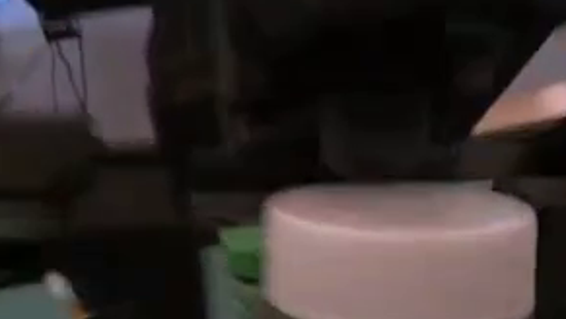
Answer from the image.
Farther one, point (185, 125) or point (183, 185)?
Point (185, 125).

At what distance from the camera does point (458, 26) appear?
10.8 cm.

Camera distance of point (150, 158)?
13.0 cm.

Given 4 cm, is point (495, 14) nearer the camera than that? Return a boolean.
False

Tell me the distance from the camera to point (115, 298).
12.1 cm.

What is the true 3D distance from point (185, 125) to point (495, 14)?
7.1 cm.

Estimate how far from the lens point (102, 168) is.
12.3 cm.

